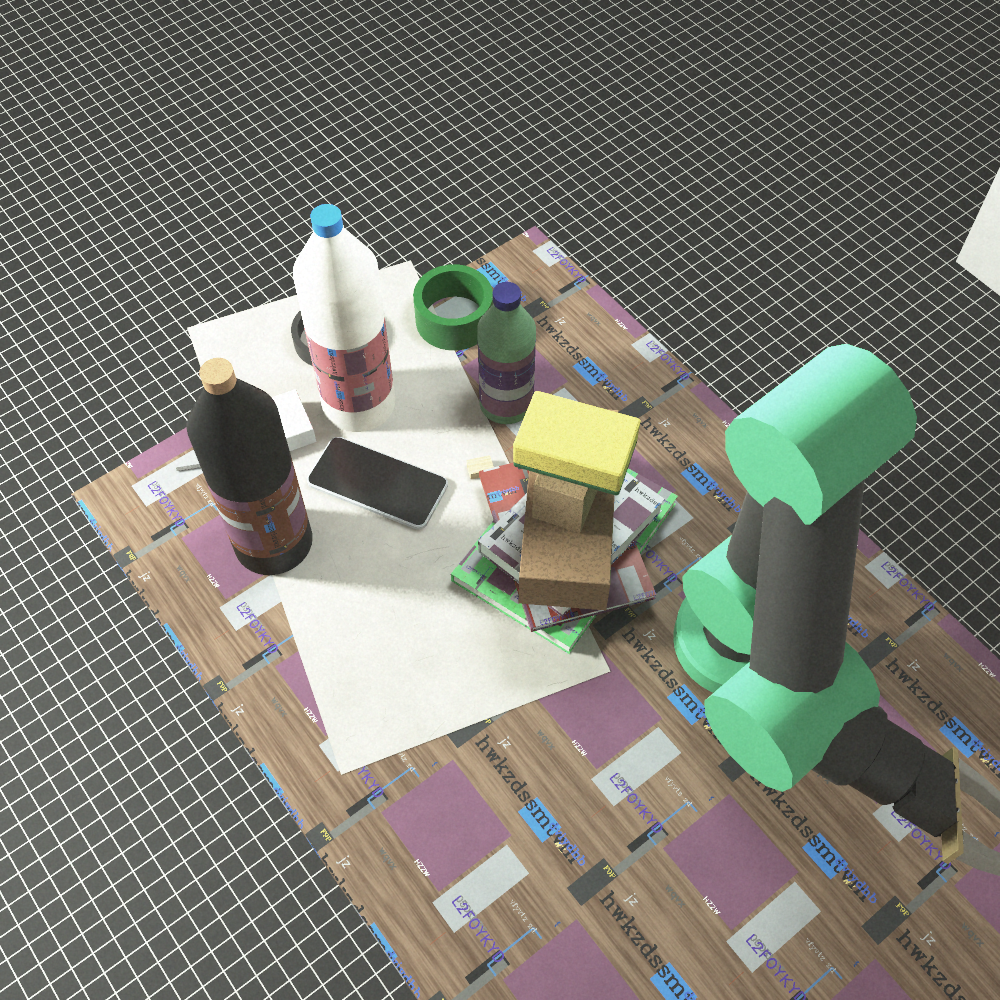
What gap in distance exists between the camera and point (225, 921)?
1845 mm

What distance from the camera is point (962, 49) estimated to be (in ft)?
9.460

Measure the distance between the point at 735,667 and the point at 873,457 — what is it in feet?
1.246

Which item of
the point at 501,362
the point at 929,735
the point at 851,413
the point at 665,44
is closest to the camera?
the point at 851,413

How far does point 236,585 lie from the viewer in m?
1.318

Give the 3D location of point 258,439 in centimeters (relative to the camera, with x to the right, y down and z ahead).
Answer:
(-22.6, -5.7, 112.6)

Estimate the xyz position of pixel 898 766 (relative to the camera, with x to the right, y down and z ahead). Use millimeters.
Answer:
(330, 221, 997)

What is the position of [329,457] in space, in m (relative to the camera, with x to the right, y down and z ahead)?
(-0.197, -0.049, 1.393)

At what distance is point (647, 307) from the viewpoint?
247.3cm

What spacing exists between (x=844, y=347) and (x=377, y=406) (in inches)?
24.22

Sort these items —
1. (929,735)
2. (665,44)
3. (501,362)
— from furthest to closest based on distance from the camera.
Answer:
(665,44)
(501,362)
(929,735)

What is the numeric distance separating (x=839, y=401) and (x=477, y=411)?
60.8 cm

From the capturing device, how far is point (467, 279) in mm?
1495

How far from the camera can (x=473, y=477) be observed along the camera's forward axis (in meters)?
1.384

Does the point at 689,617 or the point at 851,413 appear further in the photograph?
the point at 689,617

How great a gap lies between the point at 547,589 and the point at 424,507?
0.215 metres

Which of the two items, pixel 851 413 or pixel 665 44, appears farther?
pixel 665 44

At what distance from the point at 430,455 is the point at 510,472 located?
106mm

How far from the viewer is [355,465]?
1388 millimetres

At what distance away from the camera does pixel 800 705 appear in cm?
97.2

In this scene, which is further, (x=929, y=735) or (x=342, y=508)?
(x=342, y=508)

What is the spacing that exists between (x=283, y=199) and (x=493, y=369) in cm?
146.7

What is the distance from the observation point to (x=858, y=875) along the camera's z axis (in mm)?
1154
